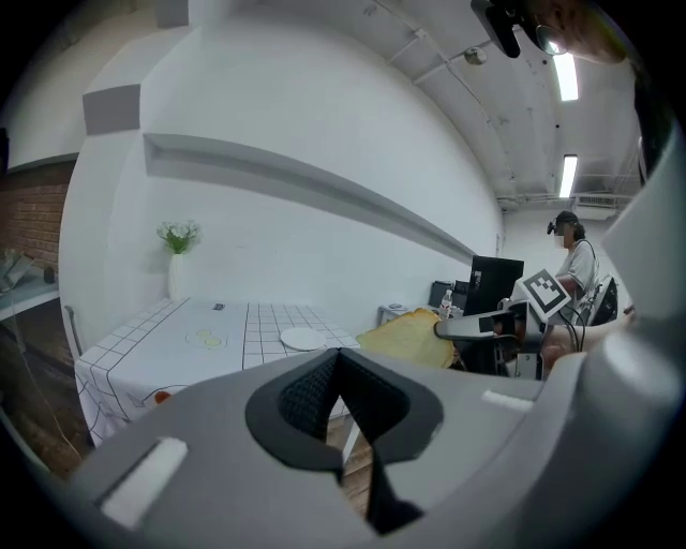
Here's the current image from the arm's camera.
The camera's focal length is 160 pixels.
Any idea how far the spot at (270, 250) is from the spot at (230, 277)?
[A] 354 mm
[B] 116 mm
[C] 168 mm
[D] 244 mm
[D]
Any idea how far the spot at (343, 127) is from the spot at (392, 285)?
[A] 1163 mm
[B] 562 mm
[A]
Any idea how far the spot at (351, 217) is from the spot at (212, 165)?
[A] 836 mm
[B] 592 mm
[A]
